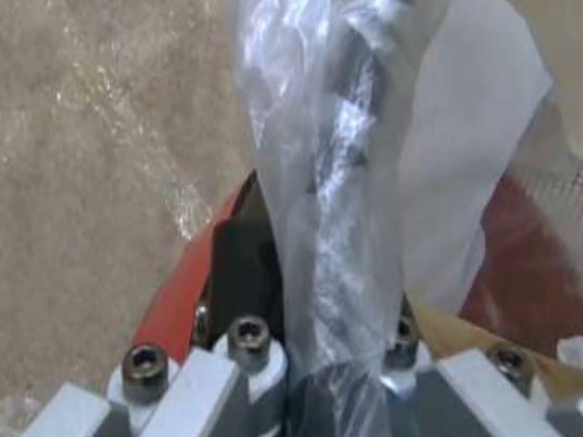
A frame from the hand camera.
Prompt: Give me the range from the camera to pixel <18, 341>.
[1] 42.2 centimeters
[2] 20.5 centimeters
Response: 1

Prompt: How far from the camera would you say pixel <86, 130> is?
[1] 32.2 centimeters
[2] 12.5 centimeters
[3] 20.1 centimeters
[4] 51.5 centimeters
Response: 4

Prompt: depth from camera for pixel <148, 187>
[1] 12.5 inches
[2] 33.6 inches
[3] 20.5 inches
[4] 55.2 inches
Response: 3

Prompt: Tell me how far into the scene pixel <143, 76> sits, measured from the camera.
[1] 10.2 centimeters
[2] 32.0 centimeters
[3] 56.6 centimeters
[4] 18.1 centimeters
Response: 3

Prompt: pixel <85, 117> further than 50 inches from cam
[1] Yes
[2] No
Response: 2

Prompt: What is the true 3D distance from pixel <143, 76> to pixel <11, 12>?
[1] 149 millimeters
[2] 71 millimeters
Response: 1

